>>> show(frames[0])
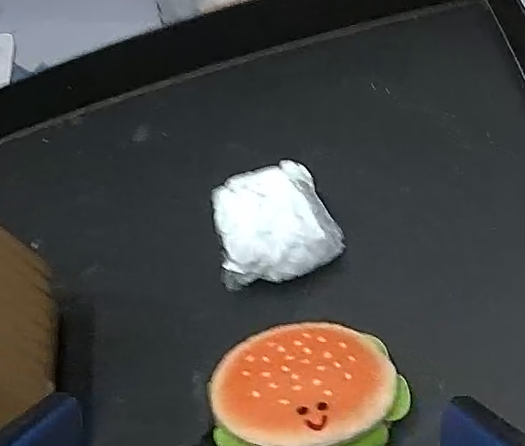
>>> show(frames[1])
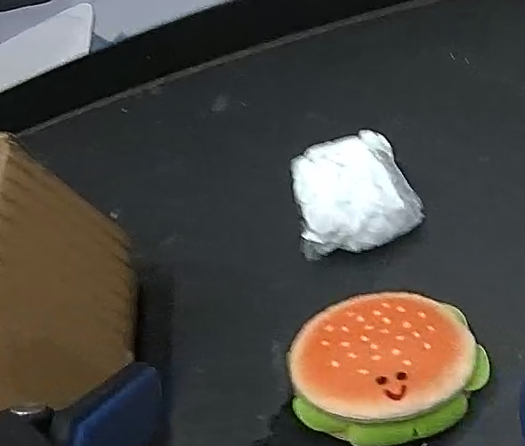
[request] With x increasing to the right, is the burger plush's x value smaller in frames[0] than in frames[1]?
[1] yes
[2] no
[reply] 1
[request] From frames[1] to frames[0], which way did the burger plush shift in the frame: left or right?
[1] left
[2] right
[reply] 1
